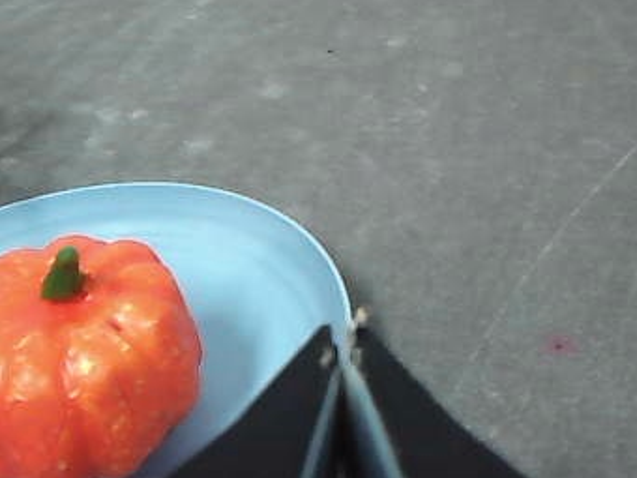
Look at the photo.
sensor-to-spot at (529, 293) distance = 314 millimeters
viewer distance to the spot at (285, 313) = 312 millimeters
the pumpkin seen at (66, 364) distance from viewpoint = 235 millimeters
